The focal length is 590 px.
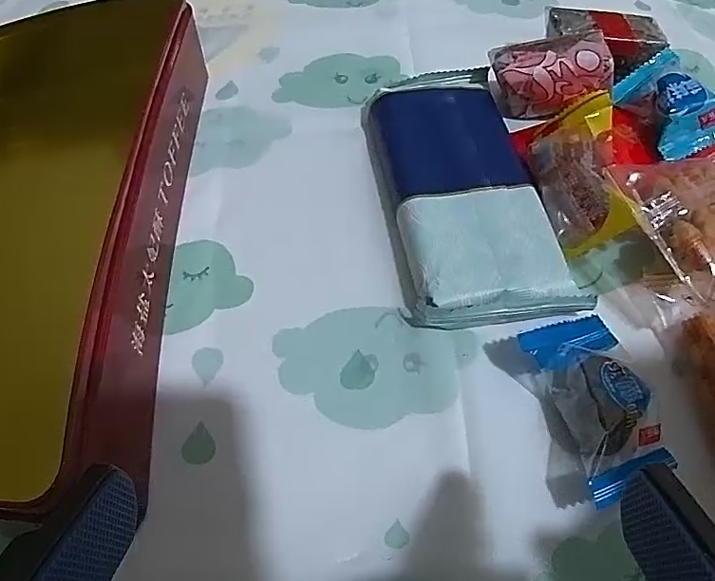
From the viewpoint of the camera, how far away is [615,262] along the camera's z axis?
0.21m

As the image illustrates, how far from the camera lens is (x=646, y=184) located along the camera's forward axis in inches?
7.44

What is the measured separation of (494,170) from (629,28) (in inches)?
4.54

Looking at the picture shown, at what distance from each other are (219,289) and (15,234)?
11.0 centimetres

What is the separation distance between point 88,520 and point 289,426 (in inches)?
4.02

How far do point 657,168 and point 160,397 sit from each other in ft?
0.65

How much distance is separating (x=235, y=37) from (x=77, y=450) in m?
0.25

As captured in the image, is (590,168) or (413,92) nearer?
(590,168)

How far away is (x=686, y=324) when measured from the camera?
0.614ft

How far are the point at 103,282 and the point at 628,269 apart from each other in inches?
7.33

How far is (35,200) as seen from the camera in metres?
0.24

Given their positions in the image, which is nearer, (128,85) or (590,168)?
(590,168)

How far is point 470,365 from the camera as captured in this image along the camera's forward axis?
0.637 ft

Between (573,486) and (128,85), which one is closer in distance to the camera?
(573,486)

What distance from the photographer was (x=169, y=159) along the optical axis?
0.718ft

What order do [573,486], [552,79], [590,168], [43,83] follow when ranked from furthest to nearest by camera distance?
[43,83]
[552,79]
[590,168]
[573,486]

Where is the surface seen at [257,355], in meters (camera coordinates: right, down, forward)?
(-0.034, 0.022, 0.199)

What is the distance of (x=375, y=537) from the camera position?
16.5cm

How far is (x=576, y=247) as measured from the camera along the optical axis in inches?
7.95

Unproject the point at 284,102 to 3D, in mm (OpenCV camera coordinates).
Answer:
(-35, -89, 267)

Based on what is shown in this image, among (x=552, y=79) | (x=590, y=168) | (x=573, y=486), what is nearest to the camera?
(x=573, y=486)

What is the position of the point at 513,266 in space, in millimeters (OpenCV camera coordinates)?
(53, -8, 194)

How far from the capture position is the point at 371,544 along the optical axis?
16.4 centimetres
